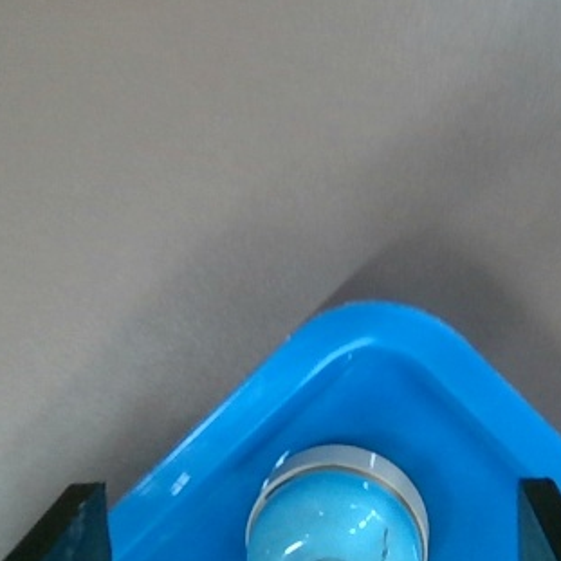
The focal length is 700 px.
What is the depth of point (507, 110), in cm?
23.2
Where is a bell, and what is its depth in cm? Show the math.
Position in the image: (336, 542)
Endpoints: (246, 547), (428, 547)
Apparent size = 428 - 246 = 182 px
Real size ≈ 6.1 cm
Distance = focal length · real size / apparent size = 700 · 6.1 / 182 = 23.5 cm
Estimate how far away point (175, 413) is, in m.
0.260
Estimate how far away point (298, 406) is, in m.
0.236
